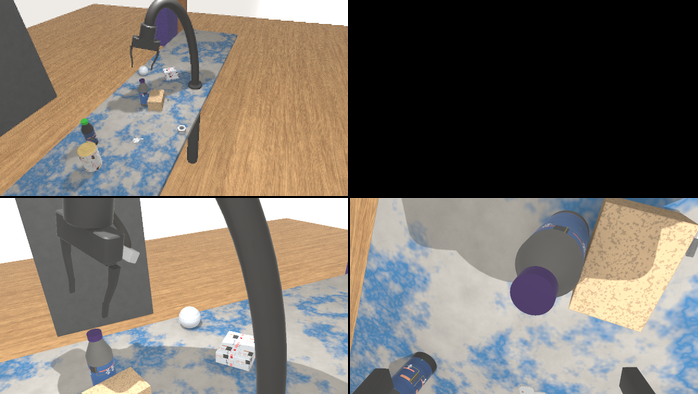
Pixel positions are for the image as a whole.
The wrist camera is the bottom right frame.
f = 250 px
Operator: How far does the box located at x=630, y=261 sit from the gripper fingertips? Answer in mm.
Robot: 179
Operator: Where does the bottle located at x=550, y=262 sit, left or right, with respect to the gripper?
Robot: right
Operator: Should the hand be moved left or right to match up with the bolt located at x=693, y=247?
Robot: right
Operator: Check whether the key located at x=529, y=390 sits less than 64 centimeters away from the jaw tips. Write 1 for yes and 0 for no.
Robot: 1
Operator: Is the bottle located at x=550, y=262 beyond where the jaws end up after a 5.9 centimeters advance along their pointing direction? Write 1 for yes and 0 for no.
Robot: 1
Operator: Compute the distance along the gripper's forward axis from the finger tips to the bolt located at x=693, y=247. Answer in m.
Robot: 0.178
